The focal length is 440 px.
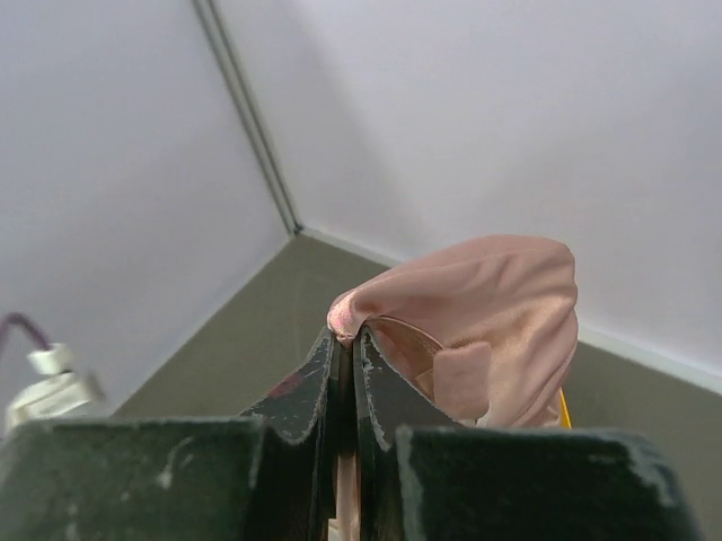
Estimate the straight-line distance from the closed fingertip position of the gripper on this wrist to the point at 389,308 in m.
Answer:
0.016

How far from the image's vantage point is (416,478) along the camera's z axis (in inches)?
1.23

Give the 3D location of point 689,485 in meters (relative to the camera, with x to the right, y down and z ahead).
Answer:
(0.376, 0.241, 0.499)

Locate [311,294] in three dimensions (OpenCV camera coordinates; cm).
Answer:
(-9.0, 3.8, 81.7)

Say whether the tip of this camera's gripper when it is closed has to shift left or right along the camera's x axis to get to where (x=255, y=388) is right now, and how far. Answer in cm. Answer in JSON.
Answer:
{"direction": "left", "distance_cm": 16.3}

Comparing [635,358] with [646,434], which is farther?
[635,358]

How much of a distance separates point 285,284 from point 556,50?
23.03 inches

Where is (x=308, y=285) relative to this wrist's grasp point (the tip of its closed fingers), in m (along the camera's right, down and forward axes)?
(-0.095, 0.001, 0.686)

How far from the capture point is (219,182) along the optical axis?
0.801 meters

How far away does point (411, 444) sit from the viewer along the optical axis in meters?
0.033

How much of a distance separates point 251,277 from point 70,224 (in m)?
0.336

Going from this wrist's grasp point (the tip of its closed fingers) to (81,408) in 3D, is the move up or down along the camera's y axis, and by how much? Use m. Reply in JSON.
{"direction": "down", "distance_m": 0.071}

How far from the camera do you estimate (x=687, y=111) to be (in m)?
0.410

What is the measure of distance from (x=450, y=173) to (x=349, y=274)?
0.291 m

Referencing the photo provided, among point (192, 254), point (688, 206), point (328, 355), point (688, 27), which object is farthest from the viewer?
point (192, 254)

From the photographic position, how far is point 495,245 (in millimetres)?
159

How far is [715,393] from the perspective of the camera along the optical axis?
563 mm

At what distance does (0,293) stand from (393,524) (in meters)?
0.728

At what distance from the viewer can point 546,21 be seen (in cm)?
43.2

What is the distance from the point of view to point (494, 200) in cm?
61.6

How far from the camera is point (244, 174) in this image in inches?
33.05

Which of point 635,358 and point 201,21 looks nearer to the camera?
point 635,358

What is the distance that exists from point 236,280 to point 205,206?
164 millimetres

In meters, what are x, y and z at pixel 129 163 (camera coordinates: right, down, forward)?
(-0.350, -0.167, 0.662)

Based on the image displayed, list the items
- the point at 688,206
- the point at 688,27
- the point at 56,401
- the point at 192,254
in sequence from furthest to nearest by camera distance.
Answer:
1. the point at 192,254
2. the point at 688,206
3. the point at 688,27
4. the point at 56,401

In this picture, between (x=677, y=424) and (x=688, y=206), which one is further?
(x=677, y=424)

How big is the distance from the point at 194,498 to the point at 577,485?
1.06 inches
